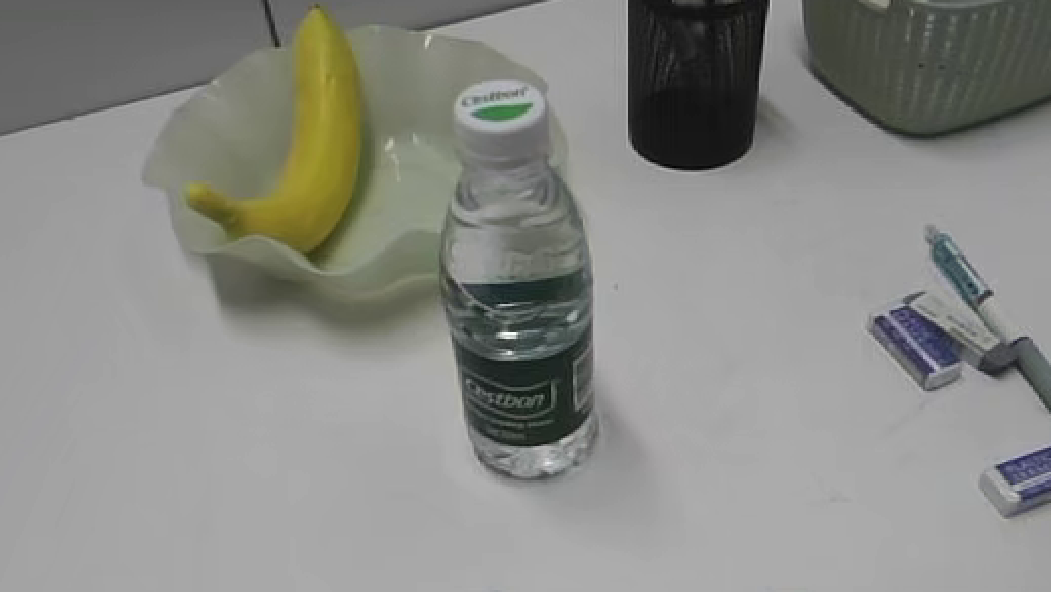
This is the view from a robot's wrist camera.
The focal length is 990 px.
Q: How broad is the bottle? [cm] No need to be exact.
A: 6 centimetres.
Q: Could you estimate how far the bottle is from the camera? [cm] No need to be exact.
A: 36 centimetres.
